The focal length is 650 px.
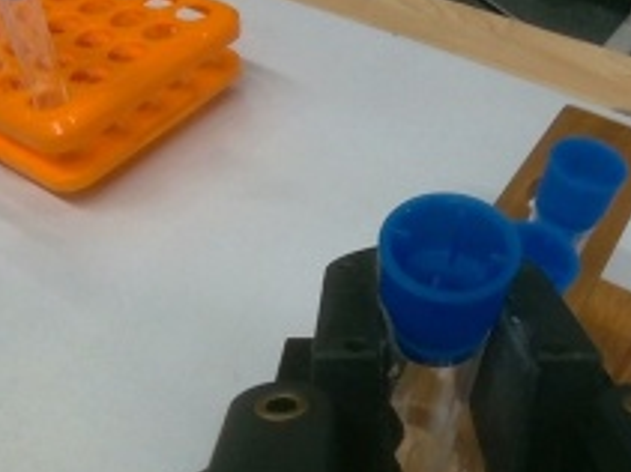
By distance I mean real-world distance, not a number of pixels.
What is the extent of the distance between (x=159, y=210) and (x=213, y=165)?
38 mm

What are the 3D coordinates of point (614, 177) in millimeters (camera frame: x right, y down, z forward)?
(61, -12, 129)

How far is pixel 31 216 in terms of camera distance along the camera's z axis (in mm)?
306

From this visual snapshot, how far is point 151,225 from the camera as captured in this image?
29.9 cm

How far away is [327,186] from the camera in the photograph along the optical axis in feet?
1.03

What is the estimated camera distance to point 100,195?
315 millimetres

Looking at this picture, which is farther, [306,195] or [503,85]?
[503,85]

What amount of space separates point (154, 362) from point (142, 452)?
0.04 metres

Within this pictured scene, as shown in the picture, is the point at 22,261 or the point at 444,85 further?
the point at 444,85

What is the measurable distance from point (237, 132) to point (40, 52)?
0.10m

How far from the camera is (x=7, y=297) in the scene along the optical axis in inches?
10.79

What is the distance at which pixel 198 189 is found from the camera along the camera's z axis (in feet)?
1.03

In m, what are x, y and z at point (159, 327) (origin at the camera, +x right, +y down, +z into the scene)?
(-0.061, 0.036, 0.261)

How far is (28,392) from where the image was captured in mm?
242

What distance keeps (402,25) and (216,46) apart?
17.8 centimetres

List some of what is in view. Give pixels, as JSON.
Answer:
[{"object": "orange rack", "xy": [13, 61]}]

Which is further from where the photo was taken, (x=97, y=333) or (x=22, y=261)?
(x=22, y=261)

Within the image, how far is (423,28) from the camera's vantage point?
454 millimetres
